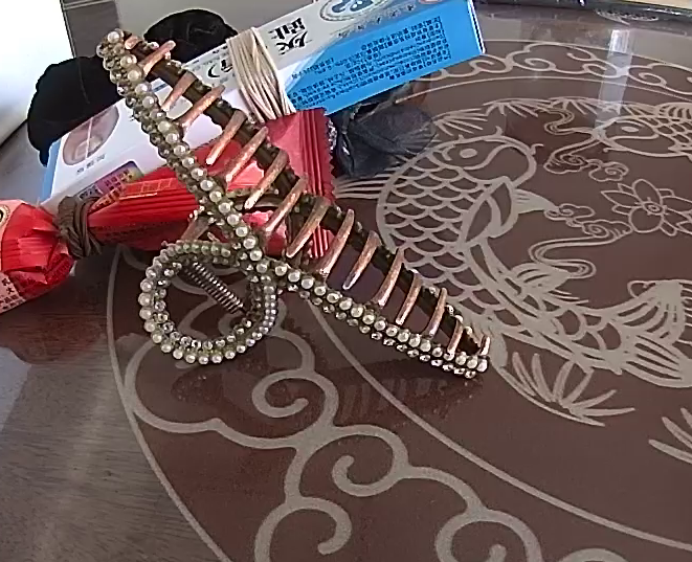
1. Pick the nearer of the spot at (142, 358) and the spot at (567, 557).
the spot at (567, 557)
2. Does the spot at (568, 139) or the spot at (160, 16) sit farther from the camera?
the spot at (160, 16)
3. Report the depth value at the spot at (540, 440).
5.3 inches
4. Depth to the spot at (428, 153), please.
9.0 inches
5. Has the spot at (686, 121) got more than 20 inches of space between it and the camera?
no
